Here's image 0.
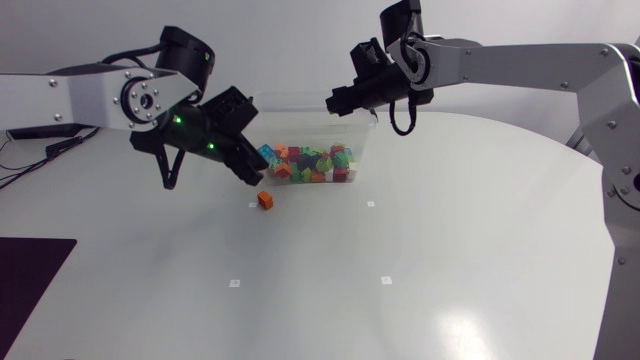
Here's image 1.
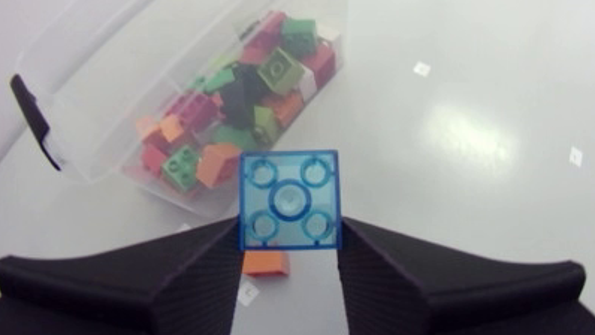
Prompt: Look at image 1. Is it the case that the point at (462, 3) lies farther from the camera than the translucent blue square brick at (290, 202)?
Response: Yes.

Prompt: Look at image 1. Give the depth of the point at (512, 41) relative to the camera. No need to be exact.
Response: Approx. 33 cm.

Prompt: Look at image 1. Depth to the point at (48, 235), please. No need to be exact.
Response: Approx. 33 cm.

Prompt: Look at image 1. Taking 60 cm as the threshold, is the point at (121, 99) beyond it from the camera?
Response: No.

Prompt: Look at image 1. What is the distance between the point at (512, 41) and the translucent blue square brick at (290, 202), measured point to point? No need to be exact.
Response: Approx. 38 cm.

